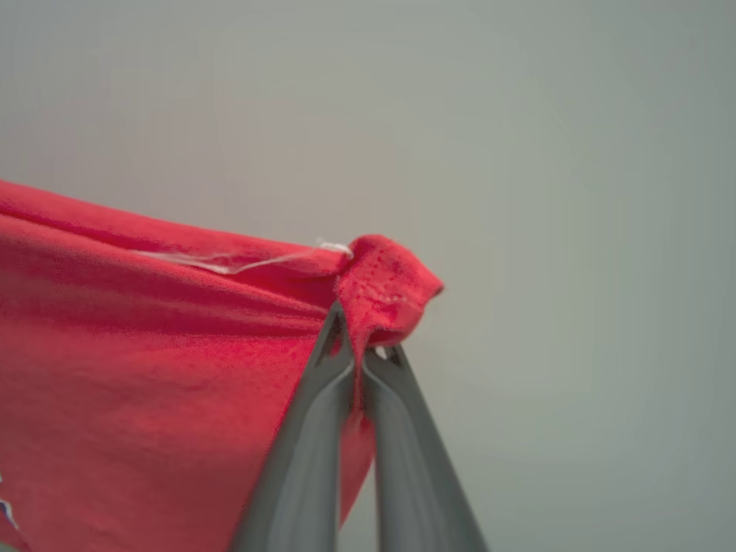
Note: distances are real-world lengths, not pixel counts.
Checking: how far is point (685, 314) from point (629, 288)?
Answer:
About 1.5 in, straight-line.
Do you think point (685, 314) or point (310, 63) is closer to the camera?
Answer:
That would be point (310, 63).
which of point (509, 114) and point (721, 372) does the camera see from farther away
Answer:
Looks like point (721, 372).
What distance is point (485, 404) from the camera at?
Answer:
It's roughly 10.6 in from the lens.
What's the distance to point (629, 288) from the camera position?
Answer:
It's about 8.5 in away.
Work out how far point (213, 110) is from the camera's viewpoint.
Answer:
7.6 in.
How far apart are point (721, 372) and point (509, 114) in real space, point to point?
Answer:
Around 8.1 in, point to point.
